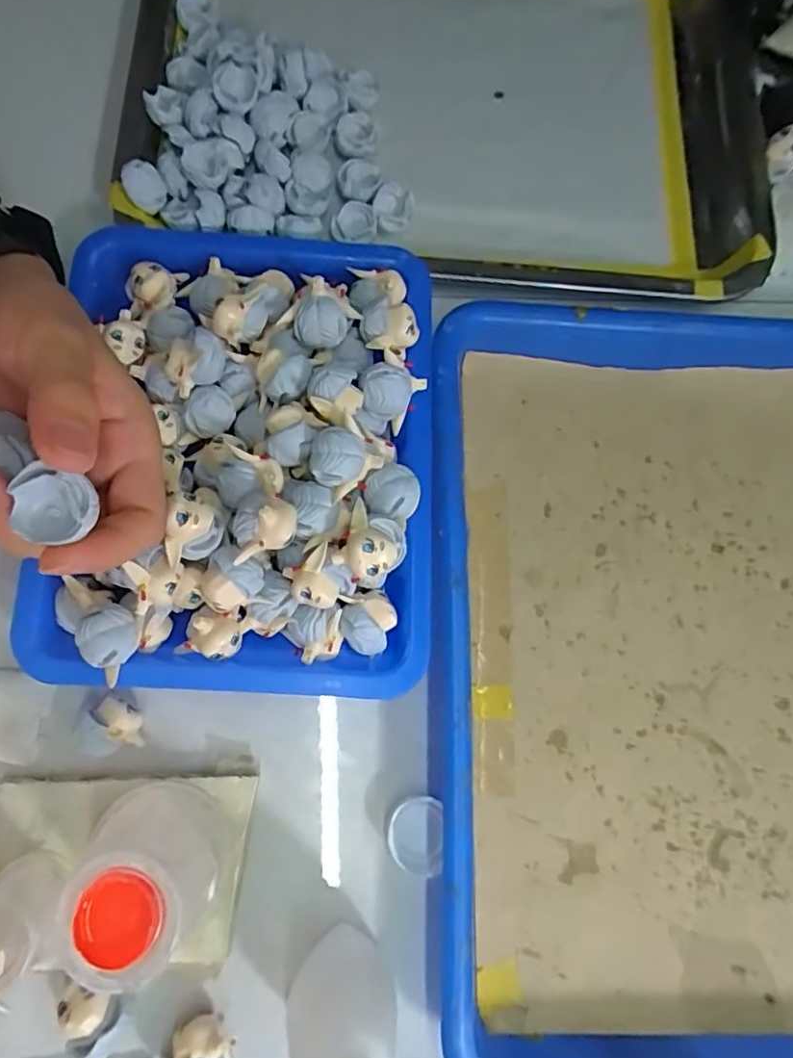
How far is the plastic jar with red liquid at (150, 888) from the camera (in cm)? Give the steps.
Edge pixels: (191, 786), (86, 990)
Actual span ≈ 8.4 cm
Span in pixels = sqrt((191 - 86)^2 + (990 - 786)^2) = 229 px
Focal length ≈ 580 px
Depth = focal length * actual span / span in pixels = 580 * 8.4 / 229 = 21.3 cm
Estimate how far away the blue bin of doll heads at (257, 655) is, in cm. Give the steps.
Edge pixels: (221, 234), (221, 692)
Actual span ≈ 20.6 cm
Span in pixels = 692 - 234 = 458 px
Depth = focal length * actual span / span in pixels = 580 * 20.6 / 458 = 26.1 cm
